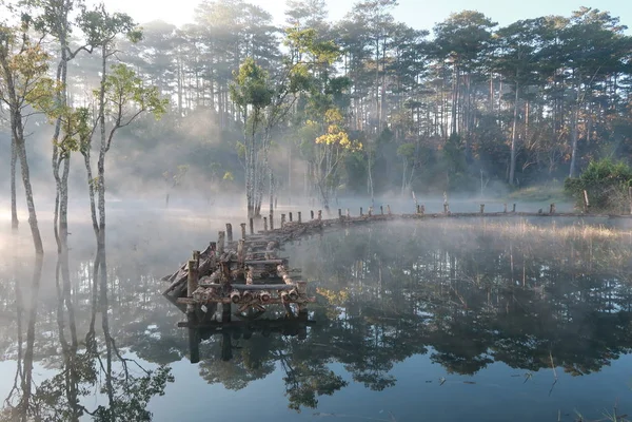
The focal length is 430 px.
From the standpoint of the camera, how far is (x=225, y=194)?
62.3m

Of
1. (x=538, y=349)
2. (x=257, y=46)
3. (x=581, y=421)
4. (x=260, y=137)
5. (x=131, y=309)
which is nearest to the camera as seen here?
(x=581, y=421)

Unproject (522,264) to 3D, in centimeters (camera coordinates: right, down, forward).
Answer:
(909, 234, 1872)

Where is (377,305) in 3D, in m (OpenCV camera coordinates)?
(1.90, 2.91, 13.14)

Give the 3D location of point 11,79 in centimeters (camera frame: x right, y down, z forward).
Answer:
(-1366, -587, 1909)

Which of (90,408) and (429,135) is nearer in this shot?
(90,408)

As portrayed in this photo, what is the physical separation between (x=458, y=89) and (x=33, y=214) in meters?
63.0

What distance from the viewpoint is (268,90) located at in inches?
1315

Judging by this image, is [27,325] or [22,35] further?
[22,35]

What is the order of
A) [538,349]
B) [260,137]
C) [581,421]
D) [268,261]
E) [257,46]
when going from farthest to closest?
[257,46] > [260,137] > [268,261] > [538,349] > [581,421]

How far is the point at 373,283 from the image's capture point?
52.6 ft

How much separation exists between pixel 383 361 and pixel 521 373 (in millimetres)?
2740

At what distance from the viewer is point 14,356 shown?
30.7ft

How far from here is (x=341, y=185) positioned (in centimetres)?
5691

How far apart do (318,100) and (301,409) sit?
34.9 m

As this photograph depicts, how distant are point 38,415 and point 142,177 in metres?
61.4

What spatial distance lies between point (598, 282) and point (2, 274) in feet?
73.9

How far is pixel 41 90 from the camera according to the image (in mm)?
19828

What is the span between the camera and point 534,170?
6438cm

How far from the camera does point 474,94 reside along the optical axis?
7644 cm

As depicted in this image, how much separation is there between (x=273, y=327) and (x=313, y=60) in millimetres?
29317

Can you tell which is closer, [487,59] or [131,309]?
[131,309]

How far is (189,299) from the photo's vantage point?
11.4m
